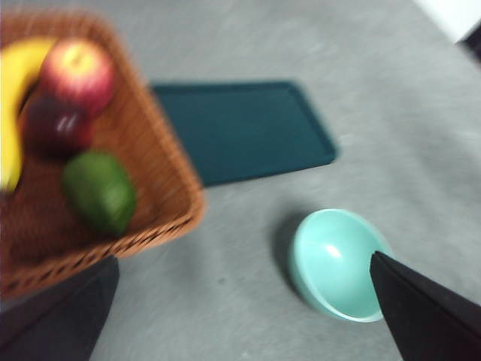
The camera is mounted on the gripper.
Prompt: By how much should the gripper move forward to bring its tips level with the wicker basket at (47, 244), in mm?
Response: The wicker basket at (47, 244) is 167mm ahead.

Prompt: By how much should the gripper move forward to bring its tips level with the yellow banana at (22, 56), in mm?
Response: The yellow banana at (22, 56) is 281mm ahead.

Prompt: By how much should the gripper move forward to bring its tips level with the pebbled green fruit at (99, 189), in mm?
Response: The pebbled green fruit at (99, 189) is 167mm ahead.

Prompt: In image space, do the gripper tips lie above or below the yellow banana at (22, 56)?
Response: In the frame, the gripper tips are below the yellow banana at (22, 56).

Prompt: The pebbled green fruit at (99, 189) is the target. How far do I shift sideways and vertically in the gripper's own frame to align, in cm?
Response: You'd move 12.7cm left and 3.9cm down.

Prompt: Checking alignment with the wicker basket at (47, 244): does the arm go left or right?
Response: Left!

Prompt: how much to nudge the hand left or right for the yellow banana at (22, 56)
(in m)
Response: 0.238m left or so.

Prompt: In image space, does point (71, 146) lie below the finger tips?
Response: No.

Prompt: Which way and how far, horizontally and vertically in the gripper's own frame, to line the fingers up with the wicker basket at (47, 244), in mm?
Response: Go 182mm left and 93mm down.

